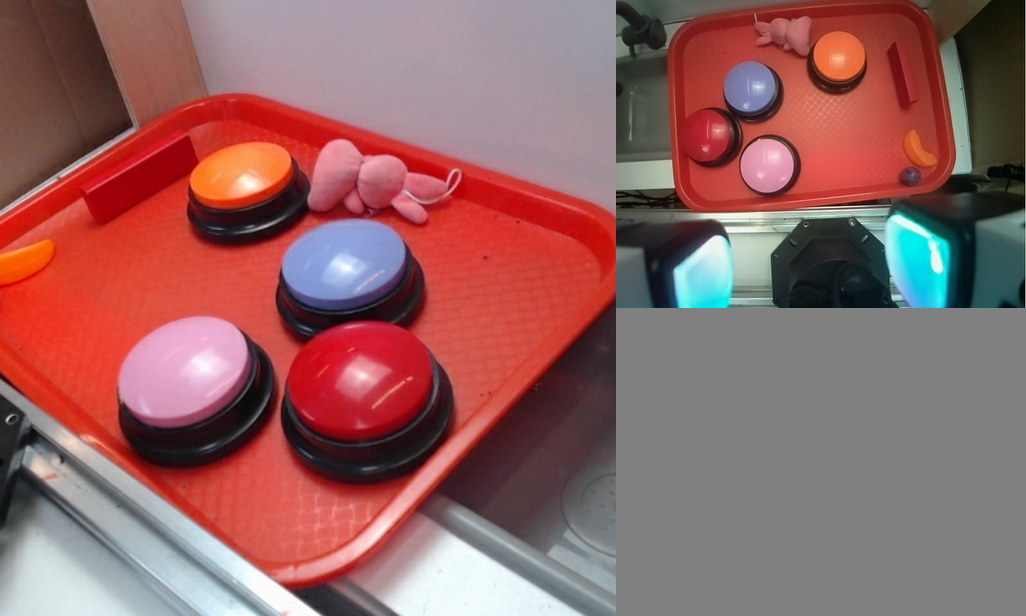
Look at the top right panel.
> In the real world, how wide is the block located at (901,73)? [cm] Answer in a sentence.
For the block located at (901,73), the width is 2.8 centimeters.
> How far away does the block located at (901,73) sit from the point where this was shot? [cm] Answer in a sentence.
Along the camera's viewing axis, the block located at (901,73) is 29.4 centimeters out.
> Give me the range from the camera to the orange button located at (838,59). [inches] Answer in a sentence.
The depth of the orange button located at (838,59) is 11.1 inches.
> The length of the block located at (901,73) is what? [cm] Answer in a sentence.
A ruler laid along the block located at (901,73) would read about 9.2 centimeters.
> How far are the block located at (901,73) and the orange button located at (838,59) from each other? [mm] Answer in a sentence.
A string stretched from the block located at (901,73) to the orange button located at (838,59) would measure 94 millimeters.
